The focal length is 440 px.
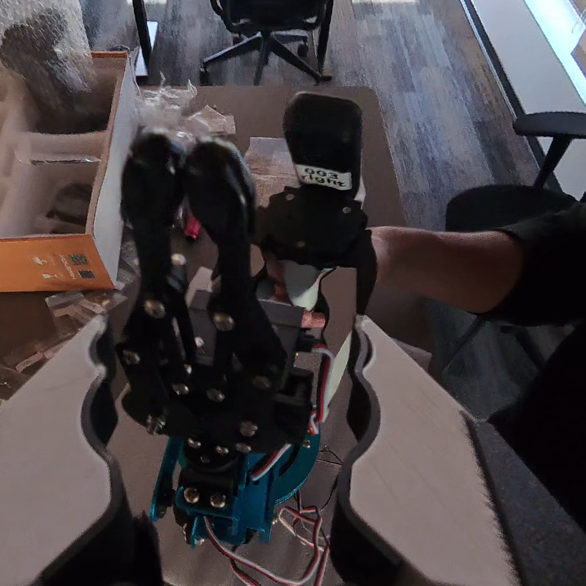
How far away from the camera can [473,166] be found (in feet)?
7.829

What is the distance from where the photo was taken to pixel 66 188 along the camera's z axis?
1.732 feet

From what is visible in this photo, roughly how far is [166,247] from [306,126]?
0.658 ft

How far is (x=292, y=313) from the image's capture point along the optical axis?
0.514 feet

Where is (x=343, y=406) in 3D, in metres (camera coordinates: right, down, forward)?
(0.049, 0.117, 0.441)

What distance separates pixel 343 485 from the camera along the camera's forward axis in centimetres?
7.4

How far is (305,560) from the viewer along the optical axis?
0.353 m

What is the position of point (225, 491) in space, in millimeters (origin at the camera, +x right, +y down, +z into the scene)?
(-26, 76, 154)

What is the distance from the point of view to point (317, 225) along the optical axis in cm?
33.2

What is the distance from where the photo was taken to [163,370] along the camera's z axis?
11.6 cm

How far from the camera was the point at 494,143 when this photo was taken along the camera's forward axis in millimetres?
2510

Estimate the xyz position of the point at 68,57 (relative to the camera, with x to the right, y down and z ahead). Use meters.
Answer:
(-0.294, -0.299, 0.582)

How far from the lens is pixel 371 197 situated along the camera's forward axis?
62.1 cm
